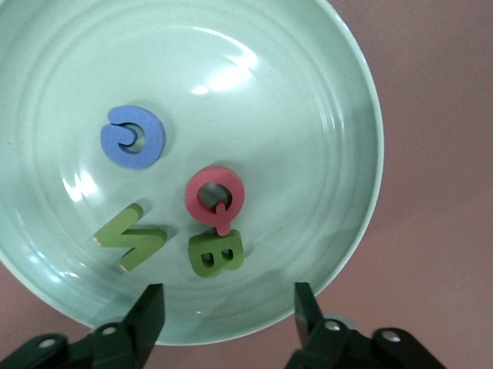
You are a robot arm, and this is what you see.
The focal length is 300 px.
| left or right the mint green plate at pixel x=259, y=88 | right |
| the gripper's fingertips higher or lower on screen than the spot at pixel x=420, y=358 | higher |
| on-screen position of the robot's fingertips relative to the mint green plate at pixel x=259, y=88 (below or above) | below |
